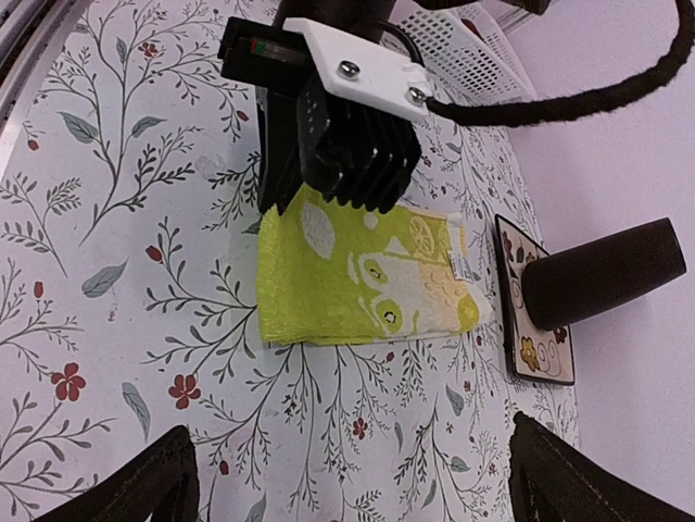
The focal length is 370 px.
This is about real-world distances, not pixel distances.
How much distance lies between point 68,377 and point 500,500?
389 mm

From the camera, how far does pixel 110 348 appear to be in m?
0.158

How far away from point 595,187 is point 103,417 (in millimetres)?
692

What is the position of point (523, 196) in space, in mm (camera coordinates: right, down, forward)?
(312, -111, 605)

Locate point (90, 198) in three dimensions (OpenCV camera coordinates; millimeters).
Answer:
(-147, -34, 173)

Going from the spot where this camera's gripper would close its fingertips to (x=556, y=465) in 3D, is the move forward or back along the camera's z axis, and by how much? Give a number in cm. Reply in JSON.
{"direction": "back", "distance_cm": 2.6}

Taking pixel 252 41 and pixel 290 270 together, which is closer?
pixel 252 41

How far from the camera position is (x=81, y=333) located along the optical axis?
0.151m

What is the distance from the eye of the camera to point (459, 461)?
0.943ft

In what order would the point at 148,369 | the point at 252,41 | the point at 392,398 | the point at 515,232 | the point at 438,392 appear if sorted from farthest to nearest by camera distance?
the point at 515,232 > the point at 438,392 > the point at 392,398 > the point at 148,369 > the point at 252,41

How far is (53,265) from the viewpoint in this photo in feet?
0.493

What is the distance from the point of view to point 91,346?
0.152 meters

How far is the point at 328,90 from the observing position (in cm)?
10.1

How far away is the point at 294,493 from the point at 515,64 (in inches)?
29.08

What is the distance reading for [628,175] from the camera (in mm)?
482

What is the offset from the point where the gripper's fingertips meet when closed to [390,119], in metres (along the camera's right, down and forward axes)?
(0.011, -0.095, 0.014)

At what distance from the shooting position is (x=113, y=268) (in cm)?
17.2

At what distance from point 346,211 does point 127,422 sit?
206mm

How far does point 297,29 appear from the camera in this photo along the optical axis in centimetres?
12.8

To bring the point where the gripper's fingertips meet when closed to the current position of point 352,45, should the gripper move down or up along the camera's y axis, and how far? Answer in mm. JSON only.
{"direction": "up", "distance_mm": 127}

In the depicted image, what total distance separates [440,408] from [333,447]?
11.5 cm

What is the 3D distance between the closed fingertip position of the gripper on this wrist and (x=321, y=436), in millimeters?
141

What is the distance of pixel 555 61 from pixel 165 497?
0.835 metres

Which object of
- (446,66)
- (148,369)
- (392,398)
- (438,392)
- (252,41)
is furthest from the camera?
(446,66)

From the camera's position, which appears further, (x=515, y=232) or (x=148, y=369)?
(x=515, y=232)

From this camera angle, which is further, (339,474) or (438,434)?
(438,434)

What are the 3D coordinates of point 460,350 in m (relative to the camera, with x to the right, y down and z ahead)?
(0.107, 0.089, 0.337)
